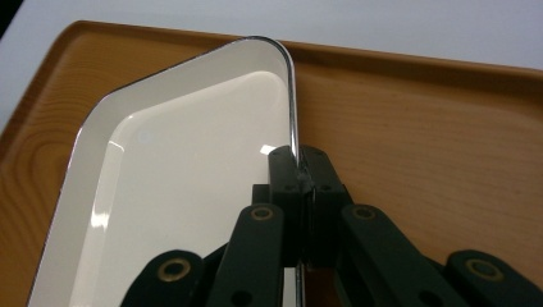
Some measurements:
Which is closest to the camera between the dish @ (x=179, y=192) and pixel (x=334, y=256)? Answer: pixel (x=334, y=256)
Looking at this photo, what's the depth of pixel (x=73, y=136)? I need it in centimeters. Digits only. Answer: 21.7
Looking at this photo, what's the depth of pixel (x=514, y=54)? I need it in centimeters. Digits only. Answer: 10.4
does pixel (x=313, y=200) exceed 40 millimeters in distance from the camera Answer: Yes
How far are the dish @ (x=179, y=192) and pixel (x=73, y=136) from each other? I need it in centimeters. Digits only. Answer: 13.5
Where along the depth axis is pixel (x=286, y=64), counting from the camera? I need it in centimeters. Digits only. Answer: 11.6
